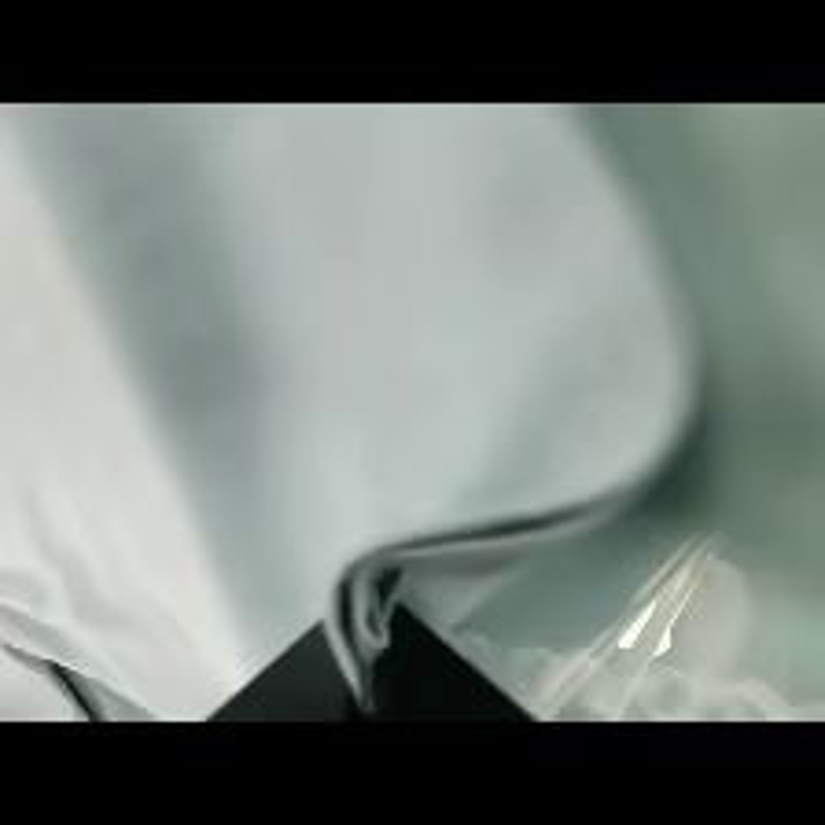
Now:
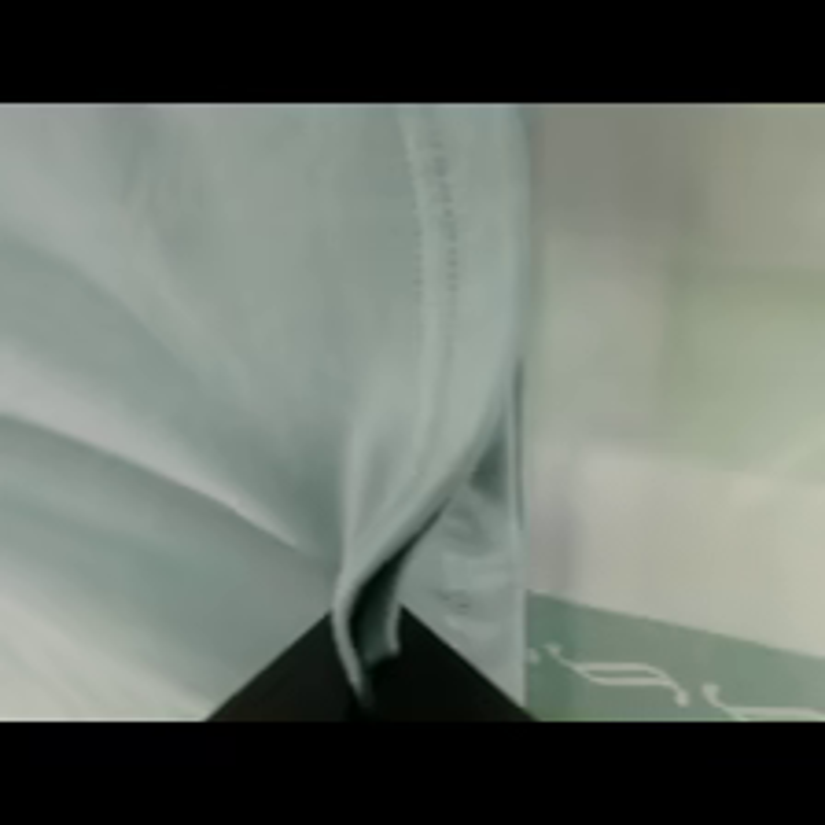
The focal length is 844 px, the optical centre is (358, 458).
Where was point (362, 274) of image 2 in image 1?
out of view
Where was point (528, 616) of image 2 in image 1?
out of view
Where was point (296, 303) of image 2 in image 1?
out of view
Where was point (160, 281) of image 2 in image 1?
out of view
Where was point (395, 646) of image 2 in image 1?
on the gripper
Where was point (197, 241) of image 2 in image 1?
out of view
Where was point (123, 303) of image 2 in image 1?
out of view
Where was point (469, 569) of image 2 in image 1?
out of view
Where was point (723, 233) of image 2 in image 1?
out of view
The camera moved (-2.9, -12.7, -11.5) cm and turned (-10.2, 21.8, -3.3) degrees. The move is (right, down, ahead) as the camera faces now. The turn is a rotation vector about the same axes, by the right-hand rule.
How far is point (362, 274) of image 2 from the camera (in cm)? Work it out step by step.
Match in image 1: out of view, so can't triangulate
Depth ≈ 18.5 cm
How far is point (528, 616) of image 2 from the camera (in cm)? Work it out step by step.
Match in image 1: out of view, so can't triangulate
Depth ≈ 21.4 cm
